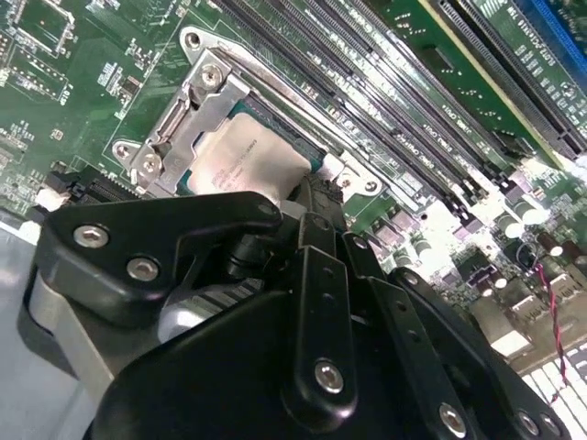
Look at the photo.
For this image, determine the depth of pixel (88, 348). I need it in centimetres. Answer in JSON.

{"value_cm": 6.3}

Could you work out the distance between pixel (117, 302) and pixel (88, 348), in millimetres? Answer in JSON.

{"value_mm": 9}

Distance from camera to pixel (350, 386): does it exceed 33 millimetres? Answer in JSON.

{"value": true}

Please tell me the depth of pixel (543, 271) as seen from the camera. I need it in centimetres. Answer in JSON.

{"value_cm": 18.2}

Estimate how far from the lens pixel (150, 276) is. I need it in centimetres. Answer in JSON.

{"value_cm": 6.9}

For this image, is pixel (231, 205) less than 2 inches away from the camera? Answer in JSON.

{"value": false}

